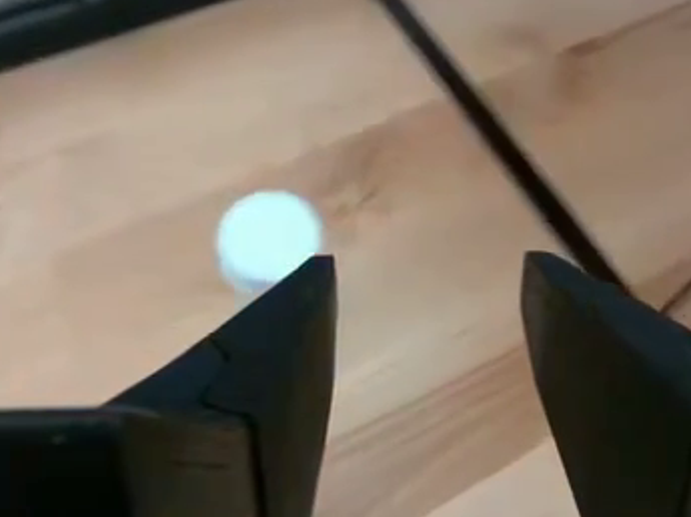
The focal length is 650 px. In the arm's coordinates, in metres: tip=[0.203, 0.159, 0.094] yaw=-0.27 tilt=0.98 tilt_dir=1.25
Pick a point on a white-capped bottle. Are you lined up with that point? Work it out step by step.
White-capped bottle: at (267, 237)
Where the gripper would land if lowered straight down: (377, 440)
Offset right in the picture ~ -0.040 m
Offset up in the picture ~ 0.068 m
Picture right, in the arm's axes = (cos(yaw), sin(yaw)) = (cos(-0.27), sin(-0.27)) = (0.964, -0.267)
Picture up, in the arm's axes = (-sin(yaw), cos(yaw)) = (0.267, 0.964)
Move = offset right * picture right + offset up * picture up = -0.040 * (0.964, -0.267) + 0.068 * (0.267, 0.964) = (-0.020, 0.076) m
New position = tip + move = (0.203, 0.159) + (-0.020, 0.076) = (0.183, 0.235) m
Distance to move = sqrt((-0.020)**2 + 0.076**2) = 0.079 m
Lined up (within 0.02 m)? 0.079 >= 0.02, so no
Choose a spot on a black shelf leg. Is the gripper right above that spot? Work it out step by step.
Black shelf leg: at (493, 135)
Where the gripper would land if lowered straight down: (377, 440)
Offset right in the picture ~ 0.048 m
Offset up in the picture ~ 0.118 m
Picture right, in the arm's axes = (cos(yaw), sin(yaw)) = (cos(-0.27), sin(-0.27)) = (0.964, -0.267)
Picture up, in the arm's axes = (-sin(yaw), cos(yaw)) = (0.267, 0.964)
Move = offset right * picture right + offset up * picture up = 0.048 * (0.964, -0.267) + 0.118 * (0.267, 0.964) = (0.078, 0.101) m
New position = tip + move = (0.203, 0.159) + (0.078, 0.101) = (0.281, 0.260) m
Distance to move = sqrt(0.078**2 + 0.101**2) = 0.128 m
Lined up (within 0.02 m)? 0.128 >= 0.02, so no
